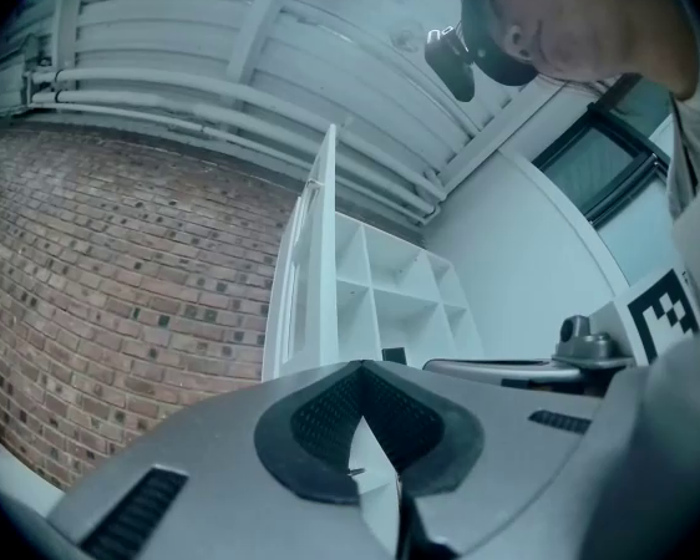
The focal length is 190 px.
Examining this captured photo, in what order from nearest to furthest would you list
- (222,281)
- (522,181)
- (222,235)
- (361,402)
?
1. (361,402)
2. (222,281)
3. (222,235)
4. (522,181)

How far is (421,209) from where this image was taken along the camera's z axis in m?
1.449

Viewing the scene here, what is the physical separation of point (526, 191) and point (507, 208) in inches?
7.47

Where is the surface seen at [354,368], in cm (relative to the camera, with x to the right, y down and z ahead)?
(0.2, 5.0, 10.1)

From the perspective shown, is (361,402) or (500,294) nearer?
(361,402)

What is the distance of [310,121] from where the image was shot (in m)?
0.853

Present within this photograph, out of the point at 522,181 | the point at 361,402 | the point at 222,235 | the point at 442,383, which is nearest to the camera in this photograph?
the point at 442,383

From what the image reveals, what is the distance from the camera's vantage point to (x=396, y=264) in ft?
3.494

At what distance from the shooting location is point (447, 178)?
56.98 inches

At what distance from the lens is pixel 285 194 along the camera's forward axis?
3.570 feet

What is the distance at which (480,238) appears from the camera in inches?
48.75

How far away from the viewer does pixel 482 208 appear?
124.4 cm

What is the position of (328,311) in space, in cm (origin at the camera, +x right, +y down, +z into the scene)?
(-1.9, 2.8, 16.6)

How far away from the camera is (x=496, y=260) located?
1.102 metres

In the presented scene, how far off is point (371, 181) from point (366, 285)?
0.937 m

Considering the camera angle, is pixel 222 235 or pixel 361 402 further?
pixel 222 235

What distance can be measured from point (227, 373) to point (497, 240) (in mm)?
1683

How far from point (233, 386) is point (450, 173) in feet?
6.753

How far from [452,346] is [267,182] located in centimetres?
136.4

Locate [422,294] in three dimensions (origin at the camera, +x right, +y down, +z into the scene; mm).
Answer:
(371, 76, 919)

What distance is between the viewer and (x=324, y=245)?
21.1 centimetres

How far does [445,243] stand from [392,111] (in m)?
1.177

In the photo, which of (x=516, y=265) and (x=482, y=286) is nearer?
(x=516, y=265)
